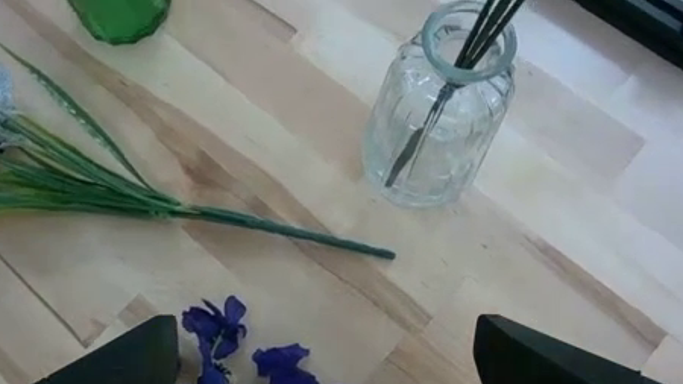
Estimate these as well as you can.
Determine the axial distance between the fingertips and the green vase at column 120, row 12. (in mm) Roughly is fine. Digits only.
242
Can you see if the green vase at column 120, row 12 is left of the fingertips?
yes
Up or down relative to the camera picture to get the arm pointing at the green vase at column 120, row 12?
up
